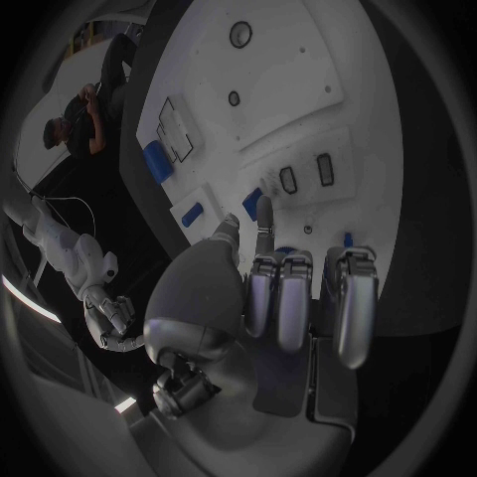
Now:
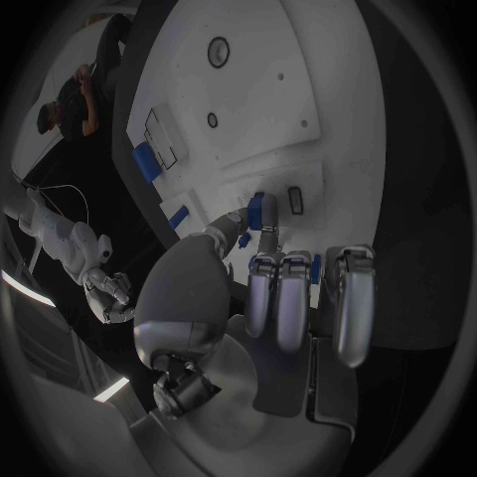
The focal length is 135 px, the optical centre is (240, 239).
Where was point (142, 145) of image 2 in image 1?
[153, 144]
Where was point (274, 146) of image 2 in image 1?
[301, 114]
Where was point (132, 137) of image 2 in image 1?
[142, 140]
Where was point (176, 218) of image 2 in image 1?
[188, 217]
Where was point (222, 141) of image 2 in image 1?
[244, 118]
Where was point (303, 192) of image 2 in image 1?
[333, 158]
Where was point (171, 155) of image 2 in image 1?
[186, 143]
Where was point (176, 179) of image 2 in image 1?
[189, 176]
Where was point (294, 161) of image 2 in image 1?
[320, 130]
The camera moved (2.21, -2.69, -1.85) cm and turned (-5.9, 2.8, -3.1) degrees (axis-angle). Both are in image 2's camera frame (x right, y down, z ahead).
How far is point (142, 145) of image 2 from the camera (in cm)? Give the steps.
Same point in image 1: (153, 144)
Lens distortion: too large to triangulate
Estimated depth ≈ 17.9 cm
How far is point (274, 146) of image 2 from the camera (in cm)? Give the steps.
Same point in image 1: (301, 114)
Lens distortion: too large to triangulate
Estimated depth ≈ 9.7 cm
